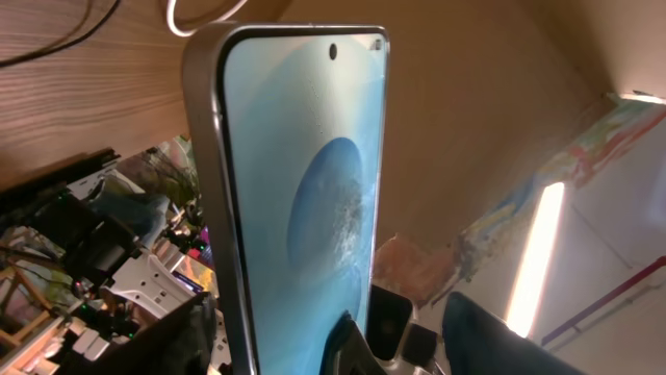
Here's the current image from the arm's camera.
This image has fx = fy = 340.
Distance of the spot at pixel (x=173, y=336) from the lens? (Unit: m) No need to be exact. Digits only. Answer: 0.07
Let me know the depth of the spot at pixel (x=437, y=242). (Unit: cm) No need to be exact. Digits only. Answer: 106
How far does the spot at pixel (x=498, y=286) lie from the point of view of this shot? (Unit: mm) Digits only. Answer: 2650
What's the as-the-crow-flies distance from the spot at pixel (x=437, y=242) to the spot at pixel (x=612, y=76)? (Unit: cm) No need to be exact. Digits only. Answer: 60
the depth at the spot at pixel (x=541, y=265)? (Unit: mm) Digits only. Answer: 2290
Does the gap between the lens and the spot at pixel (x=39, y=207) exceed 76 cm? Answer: No
